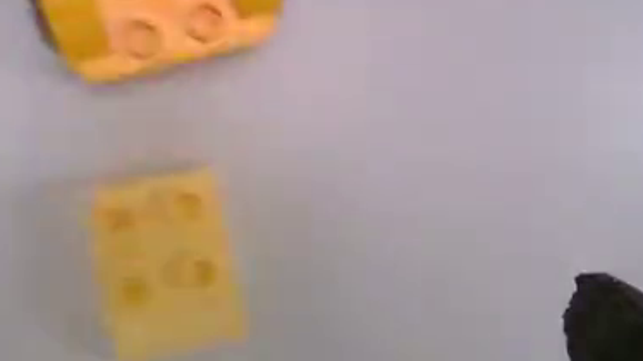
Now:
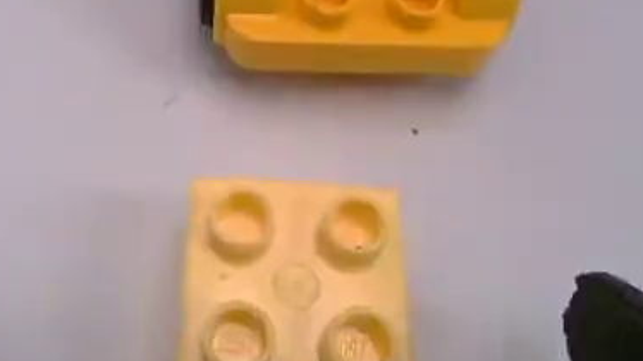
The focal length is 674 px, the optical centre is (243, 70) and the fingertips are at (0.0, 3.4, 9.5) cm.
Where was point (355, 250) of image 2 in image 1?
[190, 220]
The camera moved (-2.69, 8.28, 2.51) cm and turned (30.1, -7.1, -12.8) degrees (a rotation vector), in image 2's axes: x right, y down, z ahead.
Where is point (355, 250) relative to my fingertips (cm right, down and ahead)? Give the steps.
Same point in image 1: (190, 220)
Lens distortion: small
Corrected for the turn = (190, 220) rotated by (-30.1, 7.1, 12.8) degrees = (181, 672)
Disparity in y = 672 - 250 = 422 px
Pixels from centre = 672 - 70 = 602 px
Depth = (focal length × move down - pixels from centre × move ahead) / disparity = (674 × 8.28 - 602 × 2.51) / 422 = (5580.72 - 1511.02) / 422 = 4069.7 / 422 = 9.6 cm
Right of the camera = (x - centre x) × depth / focal length = (355 - 243) × 9.6 / 674 = 1.6 cm
Down from the camera = (y - centre y) × depth / focal length = (250 - 70) × 9.6 / 674 = 2.6 cm
From the fingertips = (right, down, depth) - fingertips = (1.6, 2.6, 9.6) - (0.0, 3.4, 9.5) = (1.6, -0.8, 0.1) cm
Between the fingers? maybe
